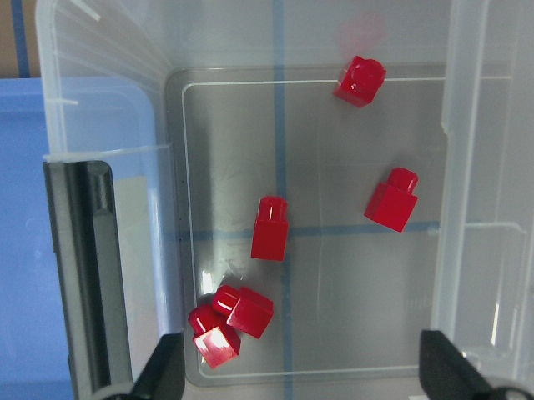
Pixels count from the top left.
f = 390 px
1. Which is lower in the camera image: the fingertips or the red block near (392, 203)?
the fingertips
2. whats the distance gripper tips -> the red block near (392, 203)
0.225 metres
